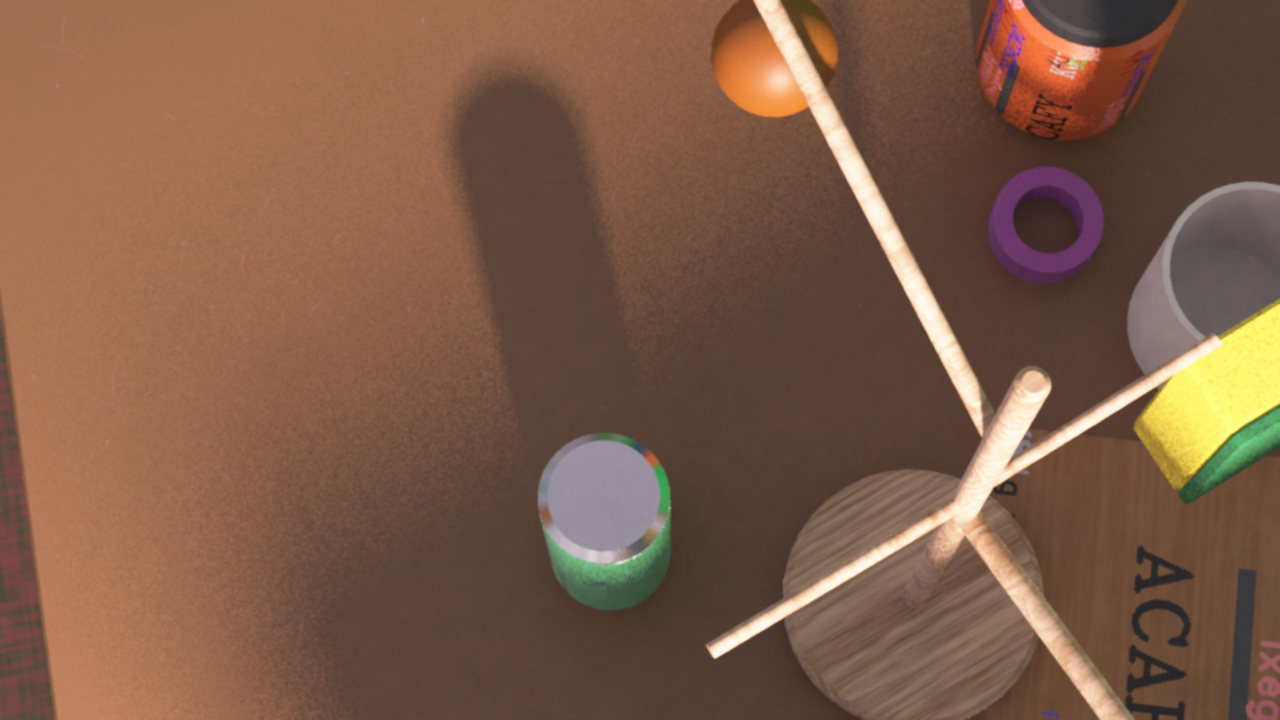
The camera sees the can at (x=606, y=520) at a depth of 1.09 m.
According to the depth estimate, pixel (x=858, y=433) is 1.23 m from the camera.
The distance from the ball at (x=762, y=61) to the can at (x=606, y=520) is 0.28 m.
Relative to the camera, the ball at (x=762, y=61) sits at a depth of 0.87 m.
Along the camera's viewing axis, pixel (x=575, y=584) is 1.17 m out.
